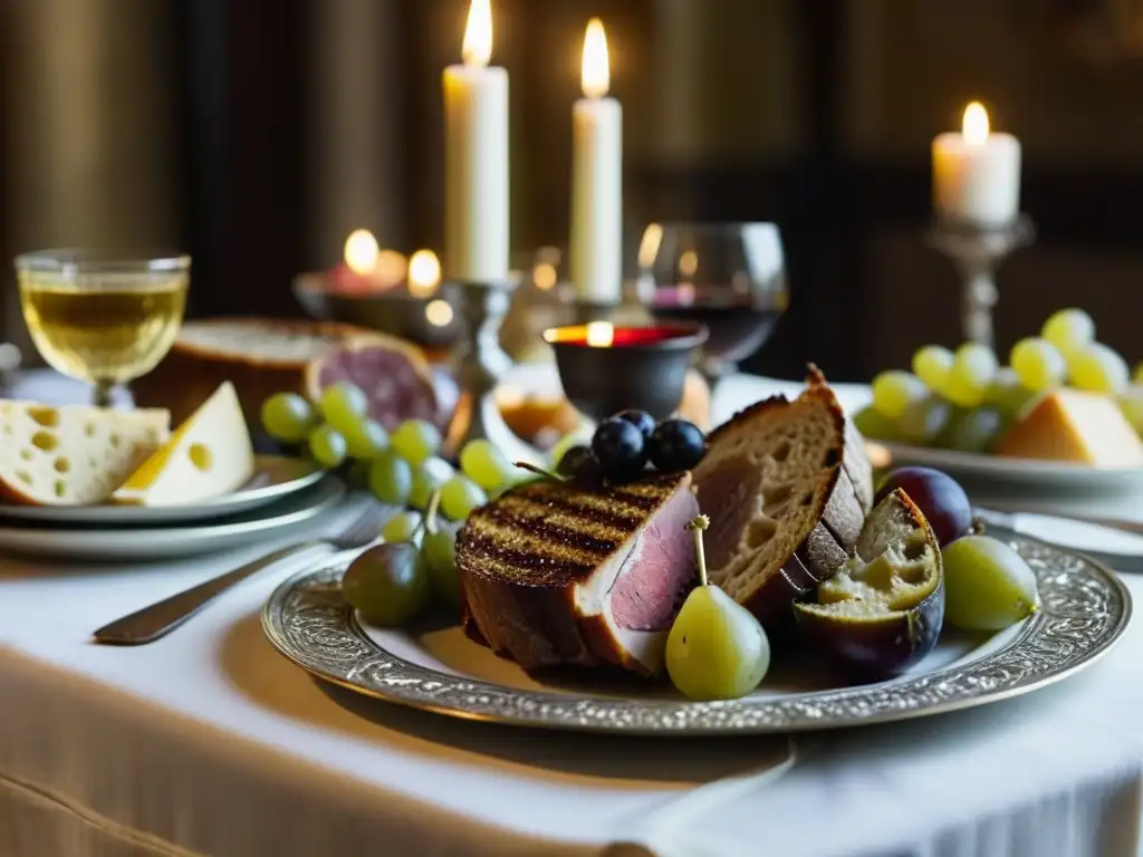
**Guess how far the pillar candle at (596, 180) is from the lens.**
around 111.7 cm

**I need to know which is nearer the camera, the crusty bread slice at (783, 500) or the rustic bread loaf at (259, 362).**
the crusty bread slice

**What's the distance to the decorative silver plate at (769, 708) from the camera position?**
around 65.6 cm

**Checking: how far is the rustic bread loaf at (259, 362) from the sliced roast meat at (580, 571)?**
around 49.2 cm

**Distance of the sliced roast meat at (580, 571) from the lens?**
around 70.8 cm

